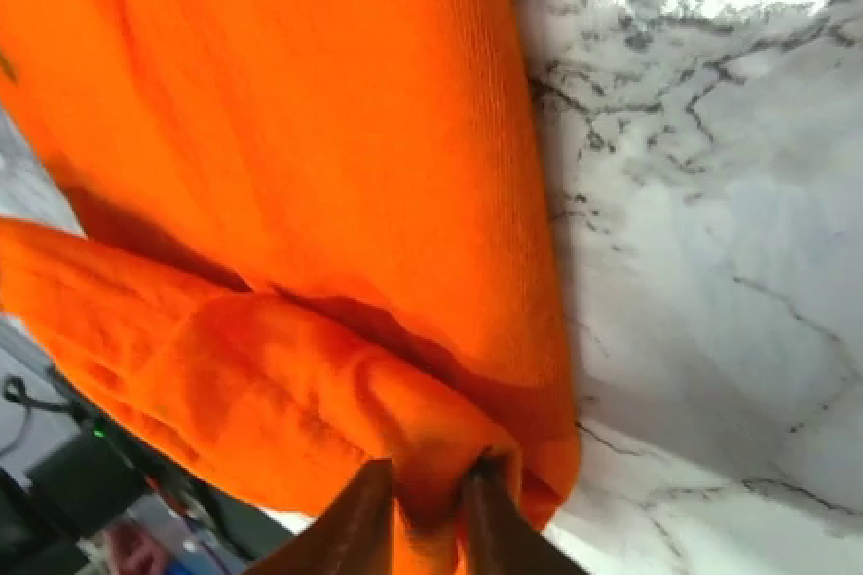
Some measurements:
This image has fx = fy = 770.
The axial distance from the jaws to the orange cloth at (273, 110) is 45 millimeters.
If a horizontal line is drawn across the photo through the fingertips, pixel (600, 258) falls above it.
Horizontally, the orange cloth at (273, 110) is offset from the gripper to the left.
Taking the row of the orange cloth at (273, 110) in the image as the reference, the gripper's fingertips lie below it.
